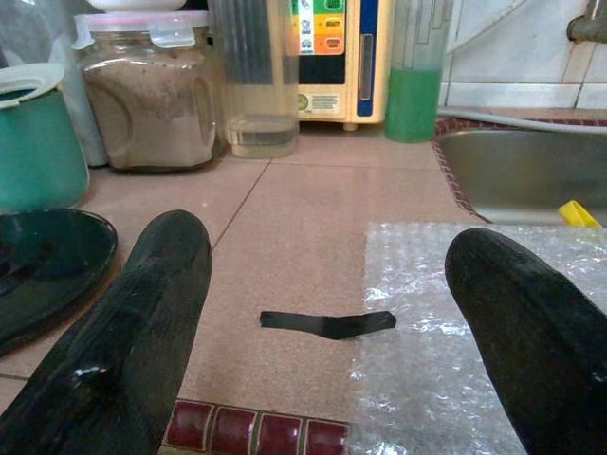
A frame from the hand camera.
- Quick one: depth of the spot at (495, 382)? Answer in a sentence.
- The depth of the spot at (495, 382) is 0.080 m.
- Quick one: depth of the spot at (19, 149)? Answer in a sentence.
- The depth of the spot at (19, 149) is 0.301 m.
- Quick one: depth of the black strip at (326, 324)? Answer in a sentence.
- The depth of the black strip at (326, 324) is 0.215 m.
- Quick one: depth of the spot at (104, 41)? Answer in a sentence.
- The depth of the spot at (104, 41) is 0.348 m.
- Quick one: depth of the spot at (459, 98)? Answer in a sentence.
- The depth of the spot at (459, 98) is 0.622 m.
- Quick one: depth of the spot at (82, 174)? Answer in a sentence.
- The depth of the spot at (82, 174) is 0.352 m.
